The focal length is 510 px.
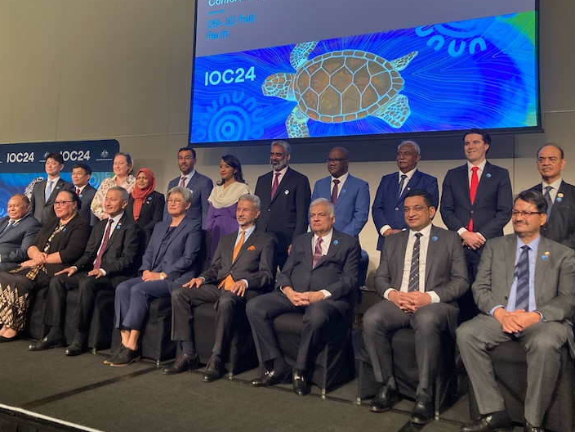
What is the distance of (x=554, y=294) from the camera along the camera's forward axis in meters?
2.58

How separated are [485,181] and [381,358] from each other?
1.48 metres

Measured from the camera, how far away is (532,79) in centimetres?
427

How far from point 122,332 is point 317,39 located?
134 inches

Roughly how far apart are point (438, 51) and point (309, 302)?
2.81 m

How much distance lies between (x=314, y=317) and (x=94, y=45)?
632cm

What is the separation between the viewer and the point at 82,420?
2338 millimetres

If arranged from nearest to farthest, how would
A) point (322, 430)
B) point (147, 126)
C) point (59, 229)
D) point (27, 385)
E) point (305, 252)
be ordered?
point (322, 430), point (27, 385), point (305, 252), point (59, 229), point (147, 126)

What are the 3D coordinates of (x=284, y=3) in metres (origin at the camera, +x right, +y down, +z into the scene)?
(-0.03, -2.23, 5.34)

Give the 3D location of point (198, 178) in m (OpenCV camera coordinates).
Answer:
(-0.81, -0.34, 4.59)

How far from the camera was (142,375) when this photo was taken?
10.5ft

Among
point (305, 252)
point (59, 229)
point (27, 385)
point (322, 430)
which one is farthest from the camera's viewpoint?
point (59, 229)

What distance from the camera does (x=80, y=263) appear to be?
4.01 metres

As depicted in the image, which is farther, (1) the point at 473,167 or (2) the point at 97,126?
(2) the point at 97,126

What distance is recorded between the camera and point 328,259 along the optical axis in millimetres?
3264

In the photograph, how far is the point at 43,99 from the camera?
7.90m

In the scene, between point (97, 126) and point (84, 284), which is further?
point (97, 126)

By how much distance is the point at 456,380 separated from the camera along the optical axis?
2.84 m

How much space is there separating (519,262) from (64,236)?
11.1 ft

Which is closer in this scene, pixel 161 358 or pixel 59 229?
pixel 161 358

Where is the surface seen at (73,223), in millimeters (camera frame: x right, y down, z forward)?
(-1765, 64, 4148)

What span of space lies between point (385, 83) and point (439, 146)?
89cm

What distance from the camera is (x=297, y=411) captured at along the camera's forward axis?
8.53ft
